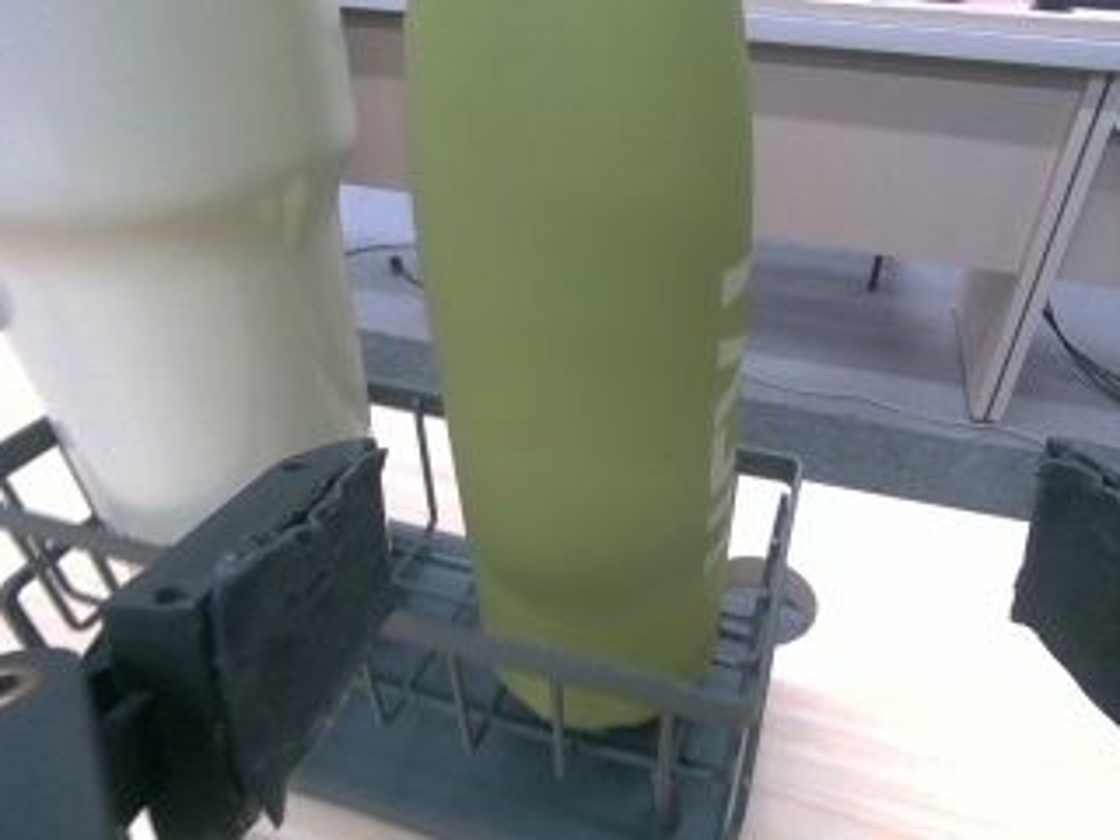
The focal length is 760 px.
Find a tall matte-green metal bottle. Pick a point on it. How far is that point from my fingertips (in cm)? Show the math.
Where the fingertips would meet: at (692, 464), depth ~ 11.2 cm
Tall matte-green metal bottle: at (582, 330), depth ~ 13.9 cm
Forward = object depth - fingertip depth = 13.9 - 11.2 = 2.7 cm
Right of the fingertips ~ -1.8 cm
Down from the fingertips ~ -2.3 cm
Straight-line distance = sqrt(forward**2 + right**2 + down**2) = sqrt(2.7**2 + (-1.8)**2 + (-2.3)**2) = 4.0 cm
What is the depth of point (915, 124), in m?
1.307
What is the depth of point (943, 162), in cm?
133.4
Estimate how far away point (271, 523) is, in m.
0.073
